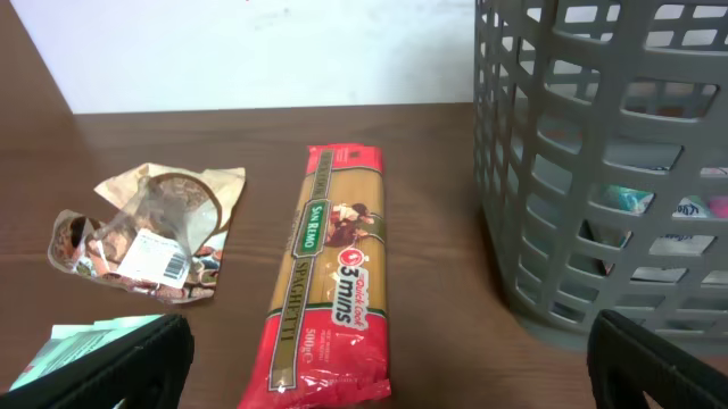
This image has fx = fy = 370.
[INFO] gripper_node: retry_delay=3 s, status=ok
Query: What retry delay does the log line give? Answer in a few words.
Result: 3 s
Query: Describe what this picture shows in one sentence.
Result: A gripper's dark fingers frame a brown surface holding a red packet of San Remo spaghetti, a crumpled food wrapper, a green and white item and a grey slotted basket with things inside.
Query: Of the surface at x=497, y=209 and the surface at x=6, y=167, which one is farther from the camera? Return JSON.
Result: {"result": "surface at x=6, y=167"}
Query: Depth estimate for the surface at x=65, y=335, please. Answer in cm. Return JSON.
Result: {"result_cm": 25.4}
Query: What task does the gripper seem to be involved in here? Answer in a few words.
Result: sorting or tidying packaged items
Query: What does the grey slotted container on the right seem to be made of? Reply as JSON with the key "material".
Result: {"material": "plastic"}
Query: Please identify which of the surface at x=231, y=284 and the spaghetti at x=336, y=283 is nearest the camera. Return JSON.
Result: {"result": "spaghetti at x=336, y=283"}
